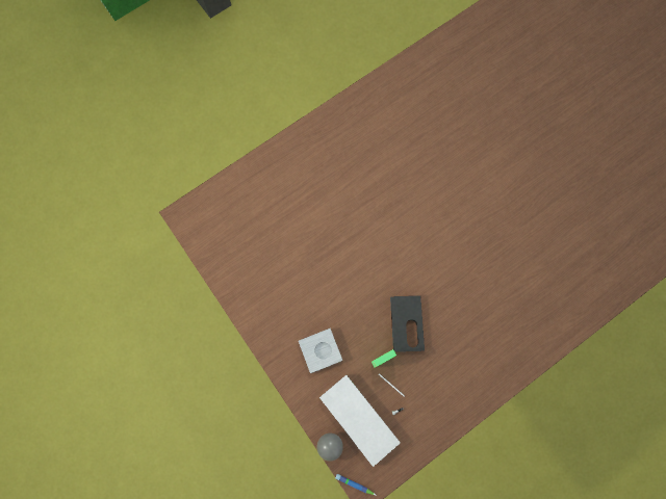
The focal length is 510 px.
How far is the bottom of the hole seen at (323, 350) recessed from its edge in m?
0.013
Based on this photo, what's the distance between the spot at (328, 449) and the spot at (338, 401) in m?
0.101
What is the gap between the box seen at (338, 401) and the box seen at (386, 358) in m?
0.060
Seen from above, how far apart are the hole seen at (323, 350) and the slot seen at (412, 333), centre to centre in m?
0.207
